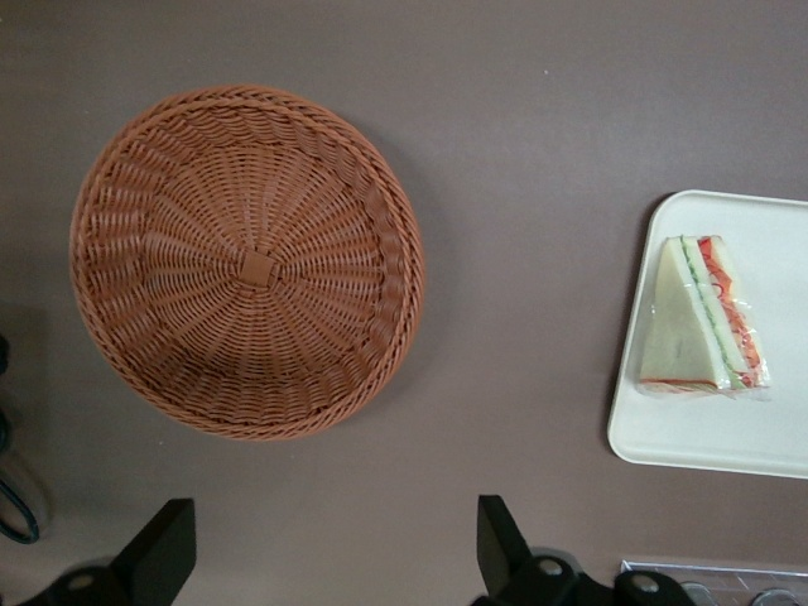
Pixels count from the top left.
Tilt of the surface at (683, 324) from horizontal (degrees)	85°
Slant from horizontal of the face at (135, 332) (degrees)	58°
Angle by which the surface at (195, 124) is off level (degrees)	61°
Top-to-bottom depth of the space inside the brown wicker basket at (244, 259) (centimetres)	4.5 centimetres
